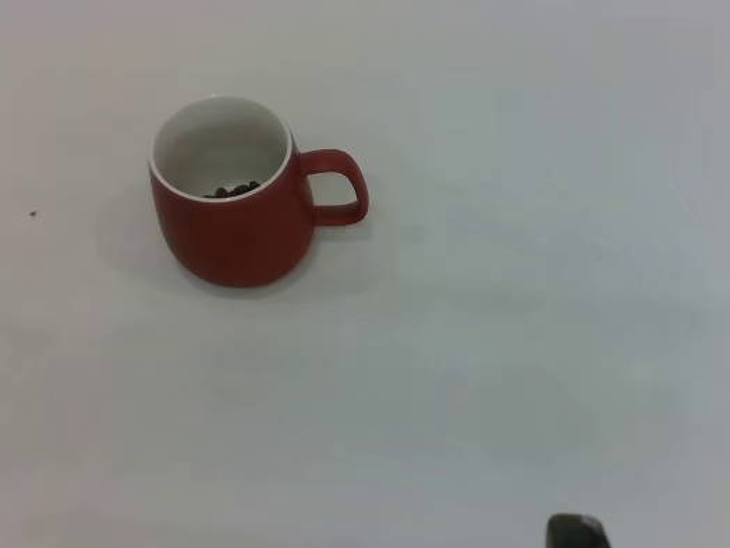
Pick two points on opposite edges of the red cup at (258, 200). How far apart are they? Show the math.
Physical size ≈ 10.8 cm
Edge pixels: (191, 105), (300, 259)
Apparent size = √((300 - 191)² + (259 - 105)²) = 189 px
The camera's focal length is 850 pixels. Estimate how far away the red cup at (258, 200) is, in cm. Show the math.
Depth = focal length · physical size / apparent size = 850 · 10.8 / 189 = 48.6 cm
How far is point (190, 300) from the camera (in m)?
0.527
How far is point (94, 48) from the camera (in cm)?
62.0
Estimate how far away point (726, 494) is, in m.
0.482
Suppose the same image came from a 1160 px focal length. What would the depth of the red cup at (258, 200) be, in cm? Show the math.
Depth = focal length · physical size / apparent size = 1160 · 10.8 / 189 = 66.3 cm
